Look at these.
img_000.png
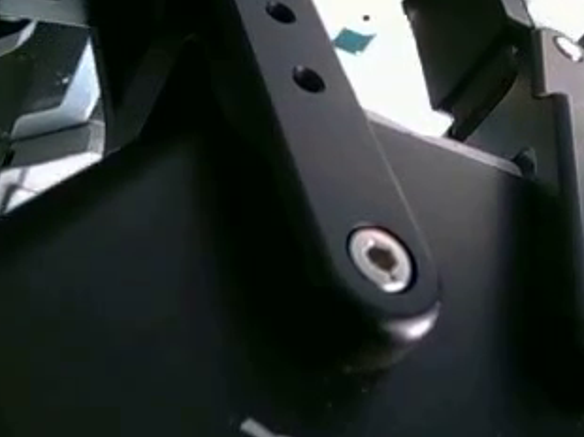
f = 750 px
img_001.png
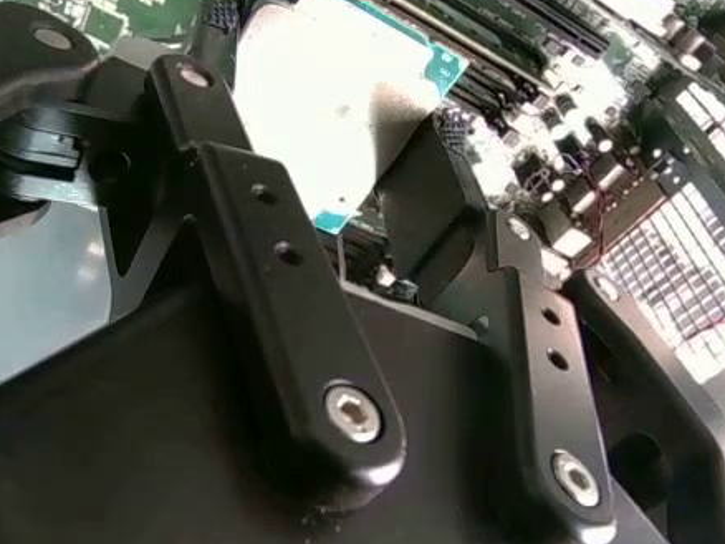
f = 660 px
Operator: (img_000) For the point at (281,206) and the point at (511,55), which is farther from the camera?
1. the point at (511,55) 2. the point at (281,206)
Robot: 1. the point at (511,55)
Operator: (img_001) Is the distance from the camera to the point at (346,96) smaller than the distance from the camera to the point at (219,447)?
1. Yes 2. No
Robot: 2. No
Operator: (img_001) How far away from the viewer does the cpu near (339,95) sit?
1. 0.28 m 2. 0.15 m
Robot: 2. 0.15 m
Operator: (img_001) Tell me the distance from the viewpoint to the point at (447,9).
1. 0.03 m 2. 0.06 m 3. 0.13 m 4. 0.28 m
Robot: 4. 0.28 m
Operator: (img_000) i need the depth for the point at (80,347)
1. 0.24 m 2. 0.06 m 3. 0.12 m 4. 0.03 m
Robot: 2. 0.06 m
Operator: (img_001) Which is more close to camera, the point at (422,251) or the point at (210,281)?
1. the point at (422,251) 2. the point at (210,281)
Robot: 2. the point at (210,281)
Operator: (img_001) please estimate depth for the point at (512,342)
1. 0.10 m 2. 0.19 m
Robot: 1. 0.10 m
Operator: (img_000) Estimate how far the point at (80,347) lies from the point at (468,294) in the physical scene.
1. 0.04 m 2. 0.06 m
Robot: 1. 0.04 m
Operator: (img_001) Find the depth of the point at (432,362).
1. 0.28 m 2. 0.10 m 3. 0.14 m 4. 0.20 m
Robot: 2. 0.10 m
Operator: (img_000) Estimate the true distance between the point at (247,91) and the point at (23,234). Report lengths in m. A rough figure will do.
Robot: 0.03 m
